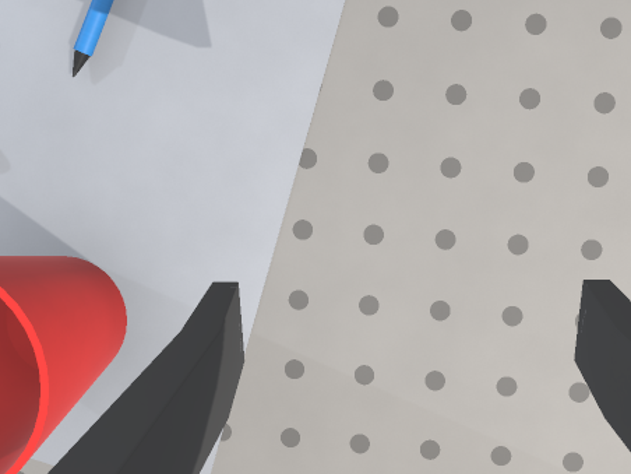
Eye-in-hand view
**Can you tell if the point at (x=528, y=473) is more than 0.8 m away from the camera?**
nope

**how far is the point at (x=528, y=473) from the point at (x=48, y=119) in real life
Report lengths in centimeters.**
29.8

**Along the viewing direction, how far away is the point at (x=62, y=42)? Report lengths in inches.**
13.9

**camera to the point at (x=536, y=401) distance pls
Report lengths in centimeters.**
34.7

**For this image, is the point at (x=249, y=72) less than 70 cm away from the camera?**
yep

